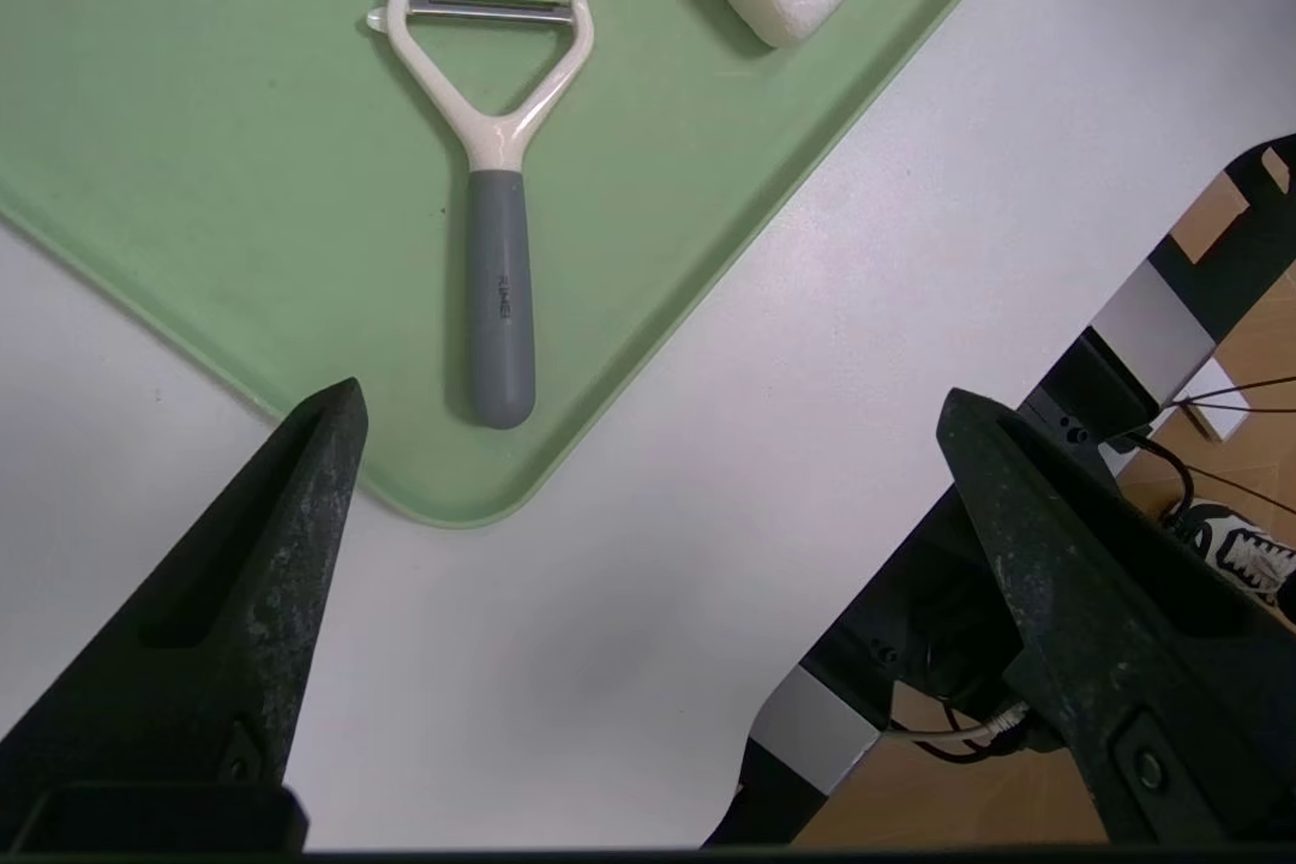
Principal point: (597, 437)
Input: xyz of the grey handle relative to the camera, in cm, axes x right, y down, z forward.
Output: -3.2, -4.0, 25.4
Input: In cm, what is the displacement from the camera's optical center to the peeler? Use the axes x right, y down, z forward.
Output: -3.3, -9.8, 25.0
